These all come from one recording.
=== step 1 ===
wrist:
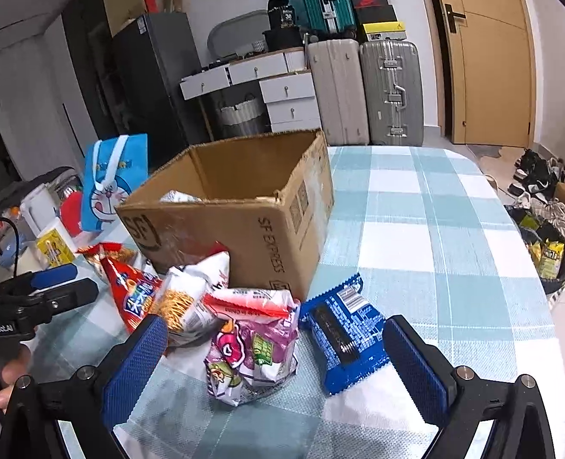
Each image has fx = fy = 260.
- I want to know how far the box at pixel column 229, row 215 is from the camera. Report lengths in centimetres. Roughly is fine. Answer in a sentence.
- Looking through the camera, the box at pixel column 229, row 215 is about 17 centimeters away.
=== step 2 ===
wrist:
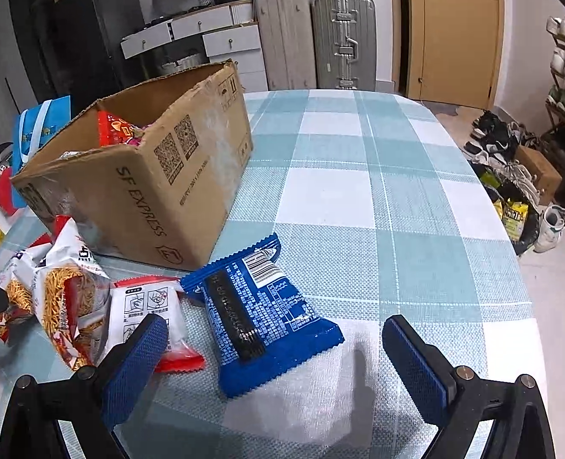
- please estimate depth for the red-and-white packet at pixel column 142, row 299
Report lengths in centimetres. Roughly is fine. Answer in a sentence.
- In this image, the depth of the red-and-white packet at pixel column 142, row 299 is roughly 13 centimeters.
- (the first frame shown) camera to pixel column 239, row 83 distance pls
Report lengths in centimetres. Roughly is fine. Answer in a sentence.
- Along the camera's viewing axis, pixel column 239, row 83 is 166 centimeters out.
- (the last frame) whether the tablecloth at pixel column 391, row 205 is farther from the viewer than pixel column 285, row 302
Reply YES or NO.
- YES
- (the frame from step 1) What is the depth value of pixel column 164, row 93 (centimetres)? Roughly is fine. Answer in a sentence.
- In camera coordinates, pixel column 164, row 93 has a depth of 181 centimeters.
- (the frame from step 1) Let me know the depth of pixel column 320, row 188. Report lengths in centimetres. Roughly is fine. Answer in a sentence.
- The estimated depth of pixel column 320, row 188 from the camera is 24 centimeters.
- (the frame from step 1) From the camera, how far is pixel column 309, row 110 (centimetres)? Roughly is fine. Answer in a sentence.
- The picture puts pixel column 309, row 110 at a depth of 165 centimeters.
